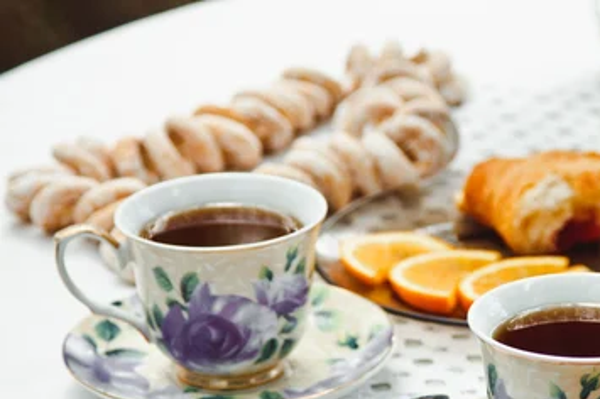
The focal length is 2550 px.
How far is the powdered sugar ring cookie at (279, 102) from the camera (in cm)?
137.9
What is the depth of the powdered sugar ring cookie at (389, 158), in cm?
130.5
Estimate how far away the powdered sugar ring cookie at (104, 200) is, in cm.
123.8
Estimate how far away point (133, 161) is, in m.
1.278
